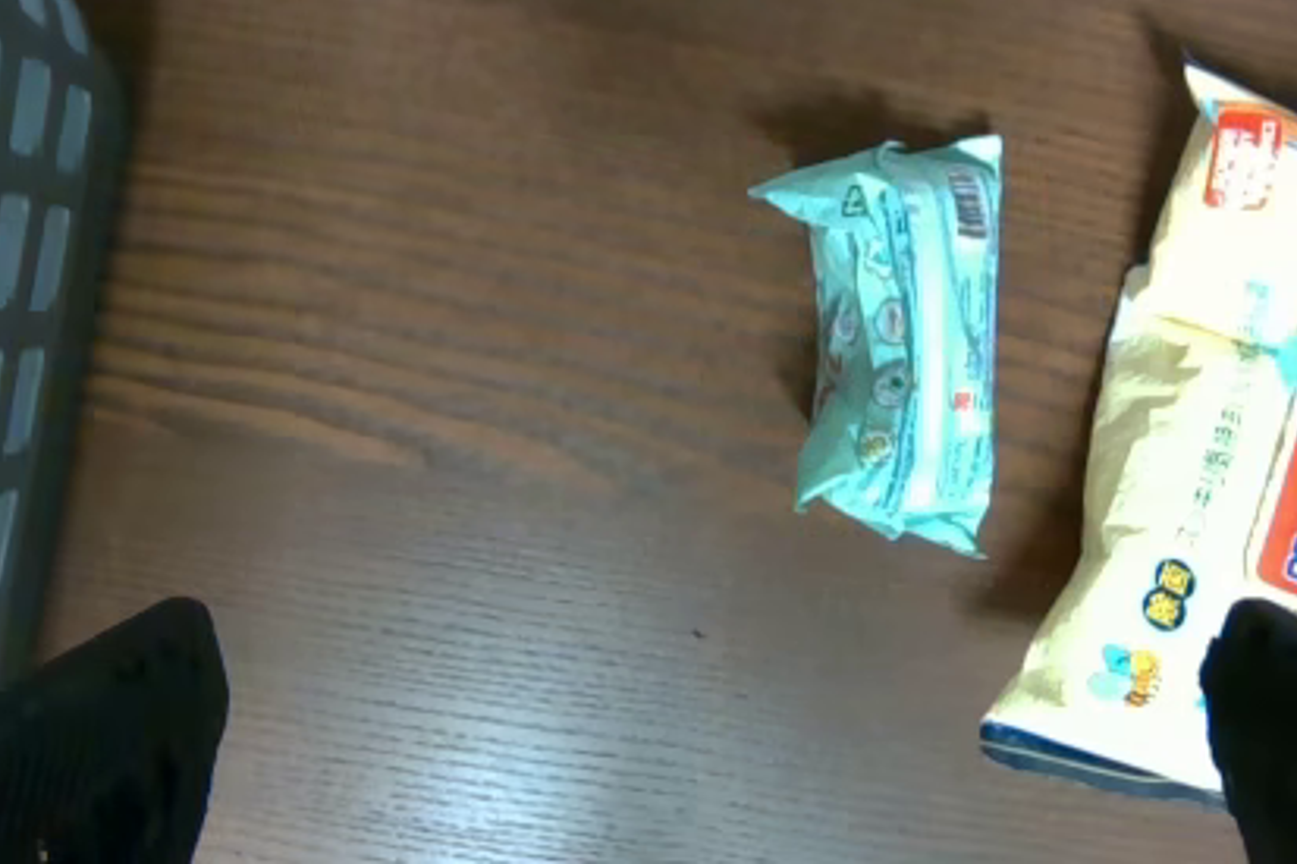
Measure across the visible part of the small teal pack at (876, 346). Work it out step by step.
Real size ≈ 10.6 cm
Edge pixels: (876, 152), (876, 529)
Size in the image = 529 - 152 = 377 px
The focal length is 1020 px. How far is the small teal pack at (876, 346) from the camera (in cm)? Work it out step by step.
Depth = focal length · real size / size in the image = 1020 · 10.6 / 377 = 28.7 cm
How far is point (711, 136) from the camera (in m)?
0.322
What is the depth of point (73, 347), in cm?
29.7
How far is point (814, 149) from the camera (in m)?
0.324
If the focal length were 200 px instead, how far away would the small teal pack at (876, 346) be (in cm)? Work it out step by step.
Depth = focal length · real size / size in the image = 200 · 10.6 / 377 = 5.6 cm
